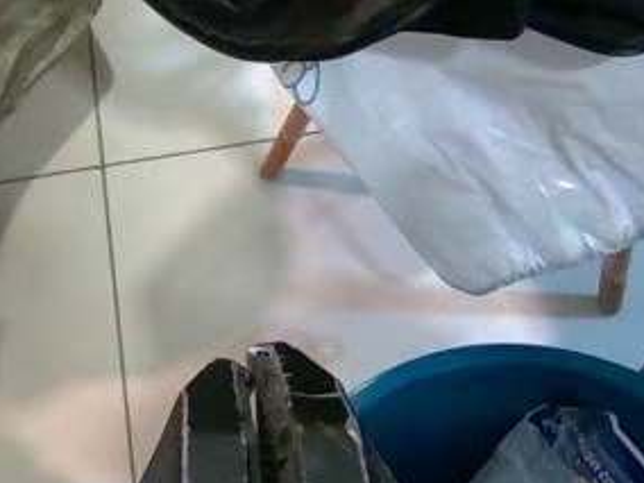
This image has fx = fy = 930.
Prompt: How much is the distance from the spot at (429, 393) to the white floor tiles at (134, 311) (m)? Tell me briefly.
Response: Estimated: 0.409 metres.

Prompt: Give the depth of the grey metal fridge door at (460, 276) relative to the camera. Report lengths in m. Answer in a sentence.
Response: The camera can't see the grey metal fridge door from here.

Prompt: Which is closer: the spot at (413, 212), the spot at (302, 470)? Tell me briefly.
Response: Going with the spot at (302, 470).

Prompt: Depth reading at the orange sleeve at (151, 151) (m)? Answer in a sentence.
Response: No orange sleeve in view, so I can't say.

